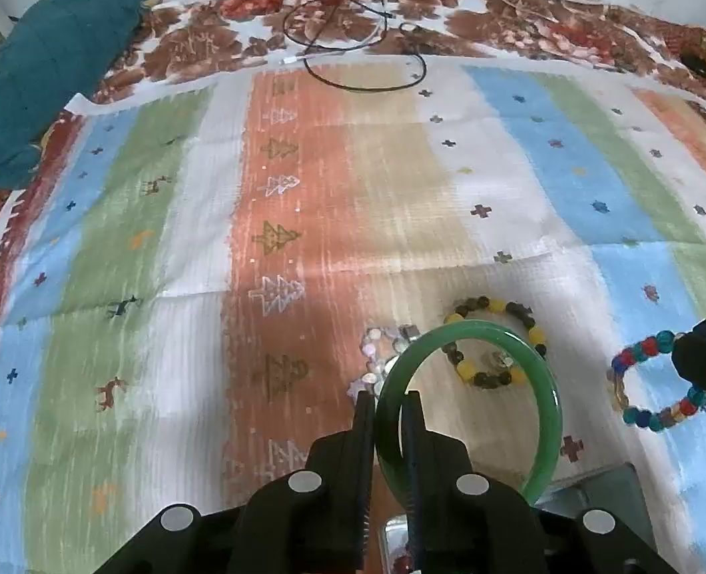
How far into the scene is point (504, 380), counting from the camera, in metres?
0.271 metres.
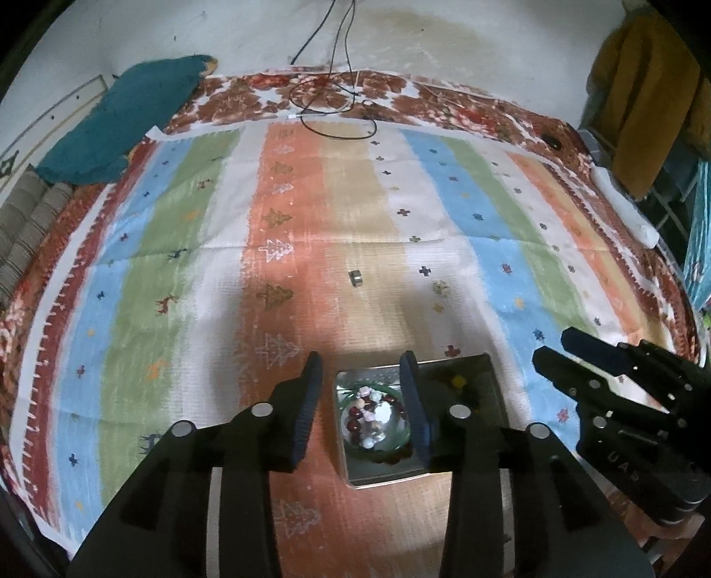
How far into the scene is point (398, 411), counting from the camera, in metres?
0.244 metres.
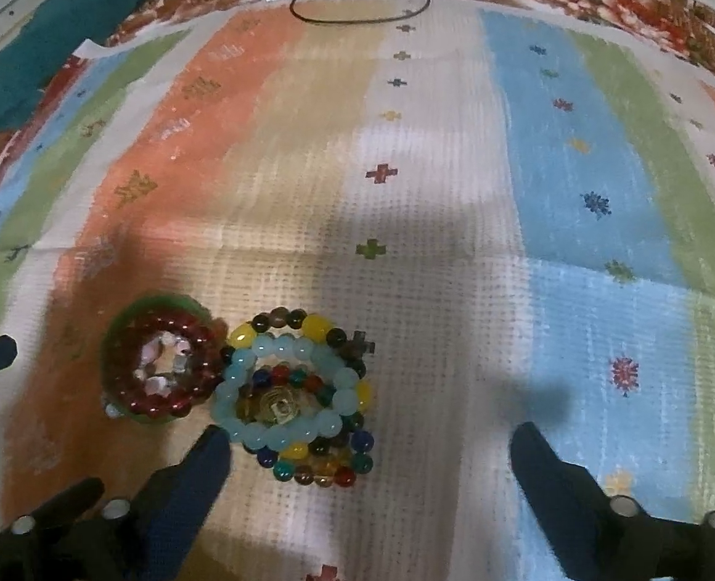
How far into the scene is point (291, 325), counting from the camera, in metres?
0.190 metres.
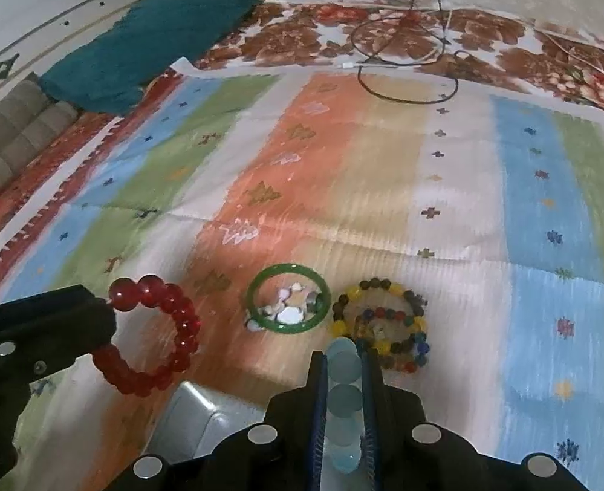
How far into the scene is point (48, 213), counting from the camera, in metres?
0.492 metres.
